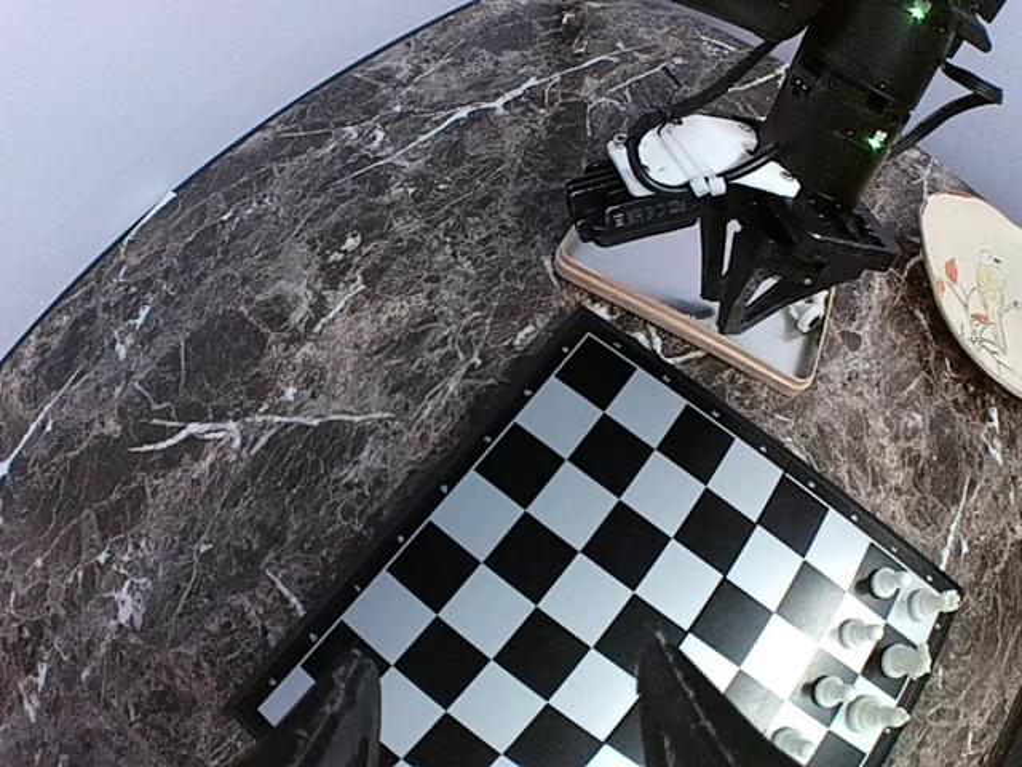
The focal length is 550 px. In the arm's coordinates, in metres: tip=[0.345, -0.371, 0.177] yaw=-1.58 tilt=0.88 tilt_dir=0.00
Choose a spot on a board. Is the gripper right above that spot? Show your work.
Board: at (615, 512)
Where the gripper would land: (512, 656)
Offset right in the image ~ 0.049 m
Offset up in the image ~ 0.064 m
Image right, in the arm's axes = (cos(yaw), sin(yaw)) = (cos(-1.58), sin(-1.58)) = (-0.009, -1.000)
Image up, in the arm's axes = (-sin(yaw), cos(yaw)) = (1.000, -0.009)
Move = offset right * image right + offset up * image up = 0.049 * (-0.009, -1.000) + 0.064 * (1.000, -0.009) = (0.064, -0.050) m
Target = tip + move = (0.345, -0.371) + (0.064, -0.050) = (0.409, -0.421) m
Distance to move = sqrt(0.064**2 + (-0.050)**2) = 0.081 m
Lined up (within 0.02 m)? 0.081 >= 0.02, so no
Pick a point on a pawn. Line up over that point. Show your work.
Pawn: at (885, 582)
Where the gripper would land: (512, 656)
Offset right in the image ~ 0.191 m
Offset up in the image ~ 0.014 m
Image right, in the arm's axes = (cos(yaw), sin(yaw)) = (cos(-1.58), sin(-1.58)) = (-0.009, -1.000)
Image up, in the arm's axes = (-sin(yaw), cos(yaw)) = (1.000, -0.009)
Move = offset right * image right + offset up * image up = 0.191 * (-0.009, -1.000) + 0.014 * (1.000, -0.009) = (0.012, -0.191) m
Target = tip + move = (0.345, -0.371) + (0.012, -0.191) = (0.357, -0.562) m
Distance to move = sqrt(0.012**2 + (-0.191)**2) = 0.191 m
Lined up already (within 0.02 m)? 0.191 >= 0.02, so no
